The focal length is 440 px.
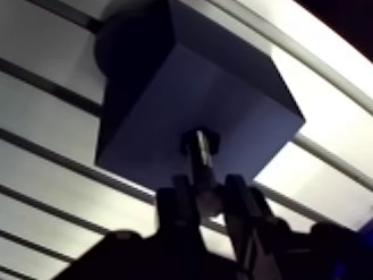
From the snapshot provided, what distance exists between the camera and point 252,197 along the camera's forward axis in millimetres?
160

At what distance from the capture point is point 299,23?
0.247 meters

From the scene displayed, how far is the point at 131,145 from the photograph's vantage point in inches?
7.98

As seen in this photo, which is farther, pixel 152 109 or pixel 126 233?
pixel 152 109

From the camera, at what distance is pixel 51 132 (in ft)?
0.916

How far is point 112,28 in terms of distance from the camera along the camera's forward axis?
22.9cm

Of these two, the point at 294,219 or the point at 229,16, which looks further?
the point at 294,219

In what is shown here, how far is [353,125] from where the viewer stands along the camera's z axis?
11.60 inches

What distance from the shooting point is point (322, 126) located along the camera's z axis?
29.3 cm

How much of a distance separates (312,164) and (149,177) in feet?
0.490

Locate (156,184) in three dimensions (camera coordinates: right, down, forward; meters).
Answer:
(-0.015, 0.022, 0.217)

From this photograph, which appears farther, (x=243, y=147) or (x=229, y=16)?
(x=229, y=16)

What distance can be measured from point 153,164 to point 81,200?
0.420 ft

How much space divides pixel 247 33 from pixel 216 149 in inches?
3.22

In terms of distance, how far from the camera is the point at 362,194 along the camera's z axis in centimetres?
33.8

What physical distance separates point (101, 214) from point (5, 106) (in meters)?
0.115

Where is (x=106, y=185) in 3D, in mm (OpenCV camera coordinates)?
(-58, 33, 311)
